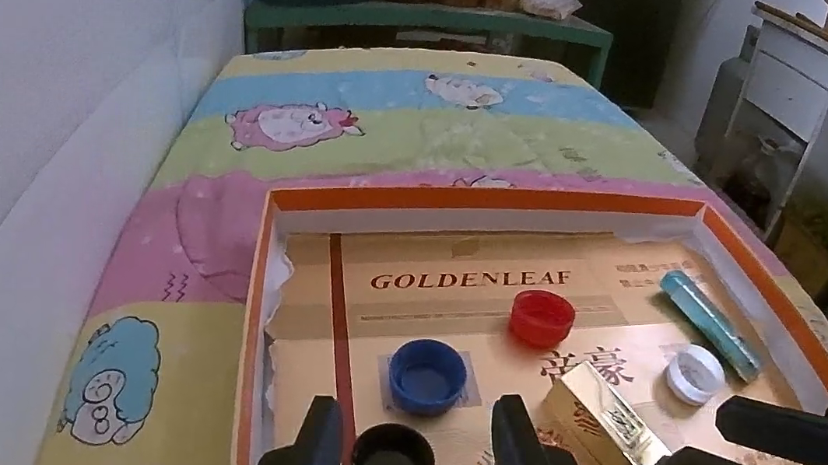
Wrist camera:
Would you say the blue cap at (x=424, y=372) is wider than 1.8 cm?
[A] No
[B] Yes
[B] Yes

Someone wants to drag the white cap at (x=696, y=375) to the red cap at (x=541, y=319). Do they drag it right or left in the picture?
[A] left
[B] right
[A] left

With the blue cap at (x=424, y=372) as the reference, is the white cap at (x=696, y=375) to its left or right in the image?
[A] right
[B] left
[A] right

